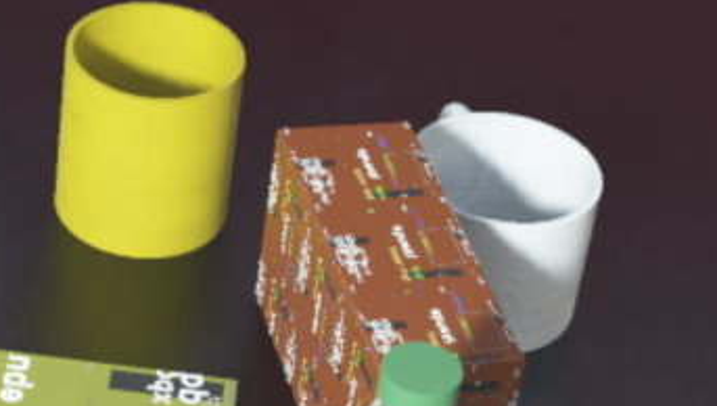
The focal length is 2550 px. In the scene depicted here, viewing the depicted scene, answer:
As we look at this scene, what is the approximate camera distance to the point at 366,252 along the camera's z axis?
1.093 metres

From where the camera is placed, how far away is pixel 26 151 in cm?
128.6

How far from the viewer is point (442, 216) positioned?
112.1cm

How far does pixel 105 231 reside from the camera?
4.011 ft

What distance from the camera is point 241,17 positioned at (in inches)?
55.63

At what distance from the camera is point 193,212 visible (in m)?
1.223

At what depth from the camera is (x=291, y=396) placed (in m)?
1.161

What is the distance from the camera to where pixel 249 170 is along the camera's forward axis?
1.298 m
